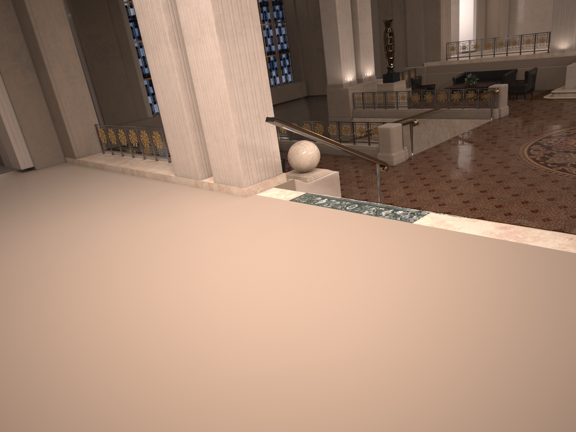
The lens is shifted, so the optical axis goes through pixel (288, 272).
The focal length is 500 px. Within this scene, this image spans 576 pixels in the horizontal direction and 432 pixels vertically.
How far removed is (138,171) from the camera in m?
8.59

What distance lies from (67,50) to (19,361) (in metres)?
8.48

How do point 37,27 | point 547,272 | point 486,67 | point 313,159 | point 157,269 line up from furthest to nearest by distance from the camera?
point 486,67, point 37,27, point 313,159, point 157,269, point 547,272

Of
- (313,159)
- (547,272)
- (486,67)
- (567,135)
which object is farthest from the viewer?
(486,67)

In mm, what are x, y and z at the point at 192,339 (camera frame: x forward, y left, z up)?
(3547, 682, -476)

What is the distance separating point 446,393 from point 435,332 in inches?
23.3

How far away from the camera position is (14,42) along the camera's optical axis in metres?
9.89

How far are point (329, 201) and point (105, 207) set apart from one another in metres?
3.37

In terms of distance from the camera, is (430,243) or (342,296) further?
(430,243)

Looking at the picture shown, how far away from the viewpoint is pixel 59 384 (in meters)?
3.28

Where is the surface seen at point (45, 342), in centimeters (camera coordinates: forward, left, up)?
(382, 187, -53)

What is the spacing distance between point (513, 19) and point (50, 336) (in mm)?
24034

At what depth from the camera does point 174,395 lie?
118 inches

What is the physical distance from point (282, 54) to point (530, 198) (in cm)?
1886

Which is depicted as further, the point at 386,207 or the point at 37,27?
the point at 37,27

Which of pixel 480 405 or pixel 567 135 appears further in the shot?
pixel 567 135

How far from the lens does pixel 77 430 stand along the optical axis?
2.84m

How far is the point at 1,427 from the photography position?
9.70 ft

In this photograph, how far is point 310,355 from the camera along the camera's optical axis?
3164mm

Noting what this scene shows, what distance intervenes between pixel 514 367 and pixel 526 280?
1.07 metres

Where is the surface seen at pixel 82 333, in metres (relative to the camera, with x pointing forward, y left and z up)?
(3.86, 1.60, -0.47)

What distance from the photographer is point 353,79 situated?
55.1ft

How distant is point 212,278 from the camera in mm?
4426
